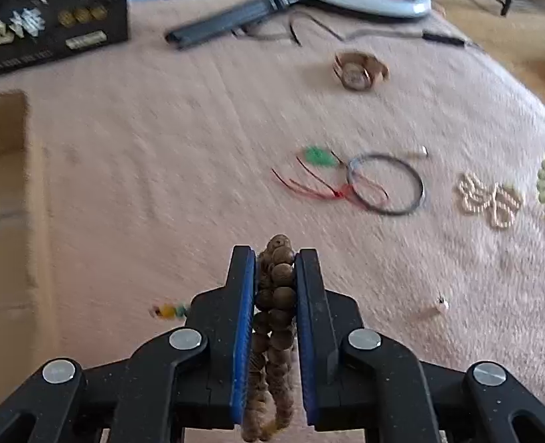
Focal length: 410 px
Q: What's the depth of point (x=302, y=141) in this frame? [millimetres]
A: I'd say 363 mm.
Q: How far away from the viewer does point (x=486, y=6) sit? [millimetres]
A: About 1525 mm from the camera.
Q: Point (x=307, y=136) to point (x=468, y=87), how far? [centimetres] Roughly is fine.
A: My estimate is 25 cm.
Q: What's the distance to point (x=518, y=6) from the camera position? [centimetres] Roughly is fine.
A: Approximately 162 cm.
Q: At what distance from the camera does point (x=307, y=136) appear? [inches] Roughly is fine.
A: Somewhere near 14 in.
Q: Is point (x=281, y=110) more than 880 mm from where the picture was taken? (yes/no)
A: no
